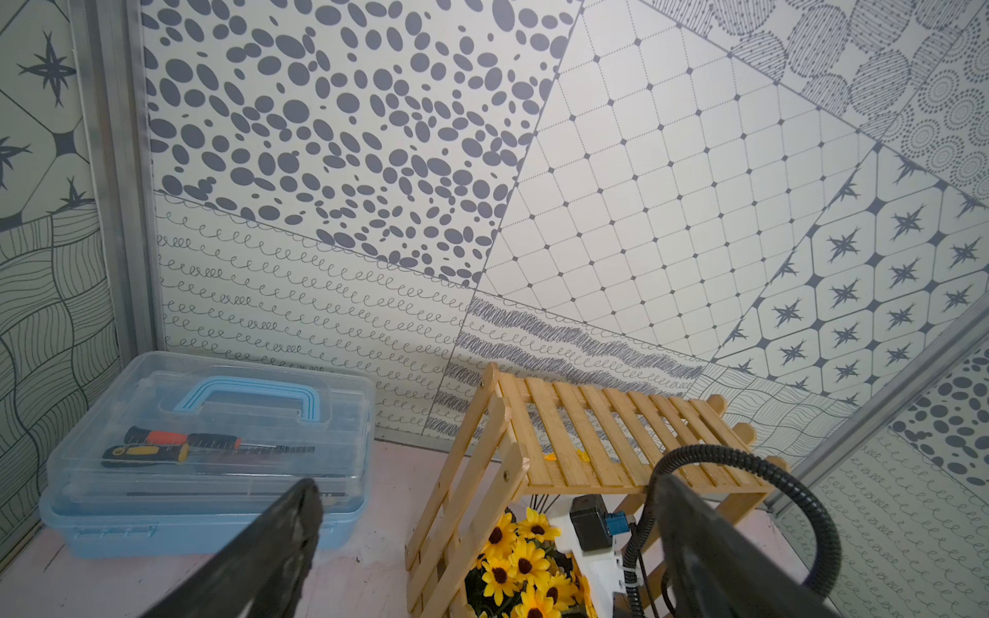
how much do we translate the arm in the plane at right angles to the fingers to target the sunflower seen at (541, 531)
Report lengths in centimetres.
Answer:
4.8 cm right, 22.9 cm down
how far forward must the claw go to be level with the toolbox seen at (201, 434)
Report lengths in centimetres.
Answer:
around 20.0 cm
sideways move needed to align with the toolbox, in centimetres?
Answer:
29.8 cm left
Tell me whether the jaws would still fall short of the sunflower seen at (541, 531) once pushed 20 cm along their axis. (yes/no)
Answer:
no
